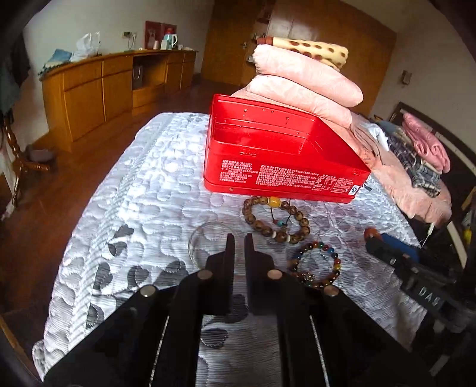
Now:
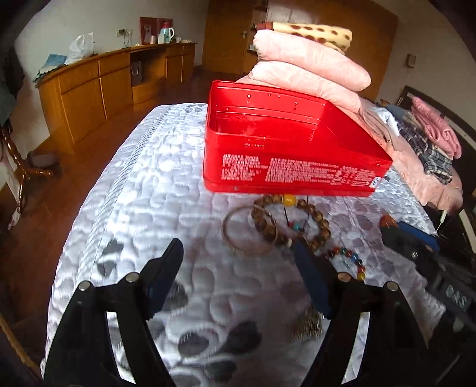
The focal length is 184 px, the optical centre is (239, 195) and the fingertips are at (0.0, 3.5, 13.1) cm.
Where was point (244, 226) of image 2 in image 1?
[237, 220]
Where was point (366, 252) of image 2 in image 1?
[343, 248]
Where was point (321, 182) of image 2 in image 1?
[303, 187]
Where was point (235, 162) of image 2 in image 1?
[232, 167]
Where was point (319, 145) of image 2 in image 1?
[306, 156]
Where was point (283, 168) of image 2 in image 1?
[271, 174]
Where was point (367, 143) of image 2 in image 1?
[350, 156]
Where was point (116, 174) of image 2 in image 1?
[125, 171]
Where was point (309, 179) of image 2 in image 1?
[292, 184]
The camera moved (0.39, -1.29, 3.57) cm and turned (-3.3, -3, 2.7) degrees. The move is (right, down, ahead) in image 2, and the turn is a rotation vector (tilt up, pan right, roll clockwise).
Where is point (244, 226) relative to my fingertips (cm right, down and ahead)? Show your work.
Match in image 1: (237, 220)
Lens distortion: small
Without the rotation = (237, 220) rotated by (3.3, 3, -2.7) degrees = (248, 209)
Disparity in y = 209 - 226 = -17 px
Pixels from centre = 209 - 195 = 14 px
Depth = (focal length * move down - pixels from centre * move ahead) / disparity = (184 * (-1.29) - 14 * 3.57) / (-17) = (-237.36 - 49.98) / (-17) = -287.34 / (-17) = 16.9 cm
Right of the camera = (x - centre x) * depth / focal length = (244 - 239) * 16.9 / 184 = 0.5 cm
Down from the camera = (y - centre y) * depth / focal length = (226 - 195) * 16.9 / 184 = 2.8 cm
From the fingertips = (right, down, depth) - fingertips = (0.5, 2.8, 16.9) - (0.0, 3.5, 13.1) = (0.5, -0.7, 3.8) cm
Is that point where the fingertips would close? no
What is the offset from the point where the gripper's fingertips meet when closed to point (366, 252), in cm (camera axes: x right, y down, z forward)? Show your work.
Match in image 1: (343, 248)
Lens distortion: too large to triangulate
Depth ~ 16.0 cm
Right of the camera ~ 14.1 cm
Down from the camera ~ 6.3 cm
From the fingertips = (right, down, depth) - fingertips = (14.1, 6.3, 16.0) - (0.0, 3.5, 13.1) = (14.1, 2.8, 2.9) cm
Is that point where the fingertips would close? no
